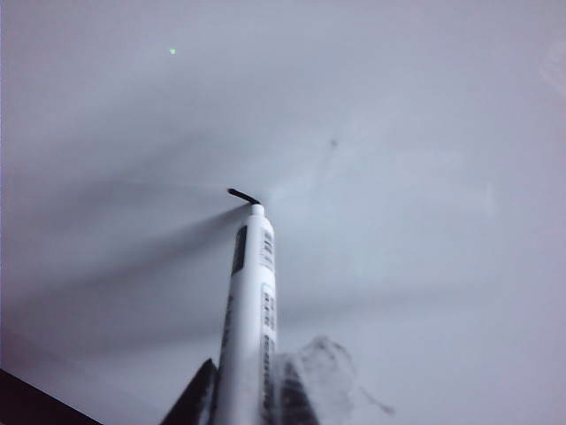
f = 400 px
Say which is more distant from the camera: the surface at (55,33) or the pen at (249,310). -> The surface at (55,33).
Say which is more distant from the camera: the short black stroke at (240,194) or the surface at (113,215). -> The surface at (113,215).
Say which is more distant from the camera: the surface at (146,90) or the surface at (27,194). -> The surface at (27,194).
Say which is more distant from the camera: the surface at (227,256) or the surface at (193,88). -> The surface at (227,256).
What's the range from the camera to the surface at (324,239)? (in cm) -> 17.8 cm.
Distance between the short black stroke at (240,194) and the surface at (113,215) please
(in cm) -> 7.7 cm.
